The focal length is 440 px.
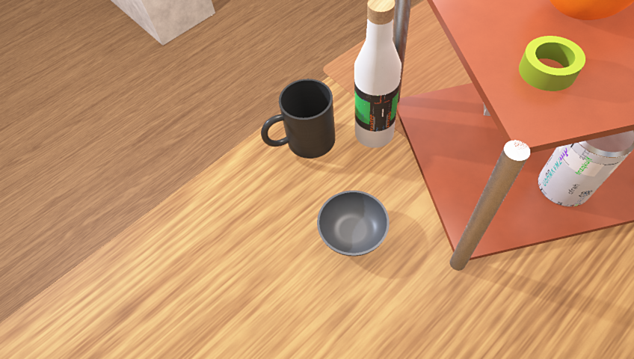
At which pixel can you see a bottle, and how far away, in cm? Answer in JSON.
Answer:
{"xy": [377, 78], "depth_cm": 54.6}

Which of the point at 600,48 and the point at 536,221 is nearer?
the point at 600,48

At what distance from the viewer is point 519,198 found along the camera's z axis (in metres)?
0.594

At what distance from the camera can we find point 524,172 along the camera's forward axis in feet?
2.015

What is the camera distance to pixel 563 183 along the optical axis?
54.7 centimetres

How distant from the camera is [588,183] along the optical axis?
1.732 ft

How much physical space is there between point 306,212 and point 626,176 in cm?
43.8

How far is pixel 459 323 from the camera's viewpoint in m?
0.525

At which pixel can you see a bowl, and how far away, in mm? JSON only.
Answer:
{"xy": [353, 223], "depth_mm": 600}

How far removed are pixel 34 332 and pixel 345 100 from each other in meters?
0.542

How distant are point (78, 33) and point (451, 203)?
217.3cm

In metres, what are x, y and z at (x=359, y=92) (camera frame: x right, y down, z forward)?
(0.056, -0.115, 0.583)

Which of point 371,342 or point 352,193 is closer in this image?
point 371,342

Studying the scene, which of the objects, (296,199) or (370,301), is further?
(296,199)

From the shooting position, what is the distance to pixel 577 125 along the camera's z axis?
0.361 metres

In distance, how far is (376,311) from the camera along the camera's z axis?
0.540m

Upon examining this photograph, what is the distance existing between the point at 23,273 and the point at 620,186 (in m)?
1.689

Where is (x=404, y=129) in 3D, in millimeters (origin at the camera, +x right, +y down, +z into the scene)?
(134, -76, 678)

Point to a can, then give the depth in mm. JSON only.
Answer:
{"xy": [583, 167], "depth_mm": 509}

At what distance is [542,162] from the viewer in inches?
24.42
